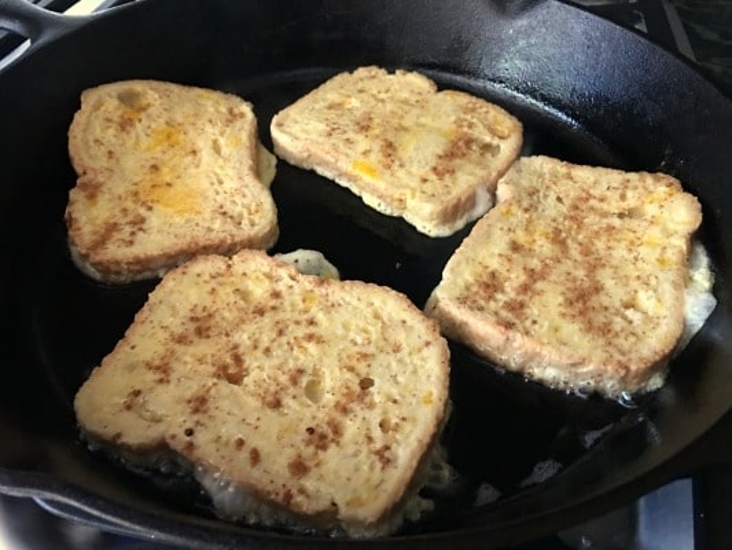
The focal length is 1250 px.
What's the actual width across the cinnamon sprinkled toast at <279, 393>?
A. 2.2 inches
B. 3.7 inches
Answer: B
Between the golden brown french toast at <165, 179> and the cinnamon sprinkled toast at <279, 393>, which is at greater depth?
A. the golden brown french toast
B. the cinnamon sprinkled toast
Answer: A
How wide should I open the fingers to get around the golden brown french toast at <165, 179>?
A. 7.3 inches
B. 3.6 inches
C. 1.8 inches
D. 14.6 inches
Answer: B
